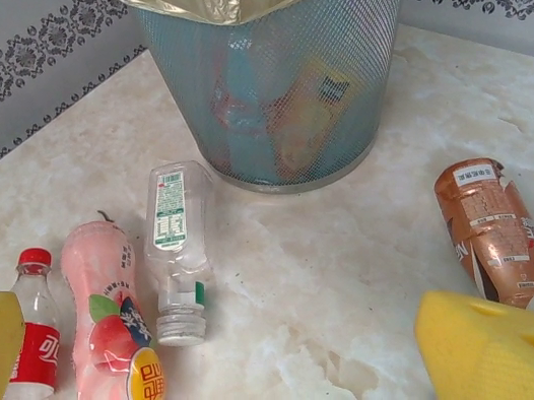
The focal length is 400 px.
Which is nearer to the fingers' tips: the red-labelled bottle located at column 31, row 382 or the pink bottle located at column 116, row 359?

The pink bottle sits closer.

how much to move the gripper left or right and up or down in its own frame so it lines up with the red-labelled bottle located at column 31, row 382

Move 0.144 m to the left and 0.217 m down.

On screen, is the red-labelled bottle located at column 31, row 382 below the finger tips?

Yes.

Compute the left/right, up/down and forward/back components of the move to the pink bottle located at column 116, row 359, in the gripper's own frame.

Using the gripper's own axes, the move from the fingertips to the pink bottle located at column 116, row 359 is 0.072 m to the left, 0.181 m down and 0.127 m forward.

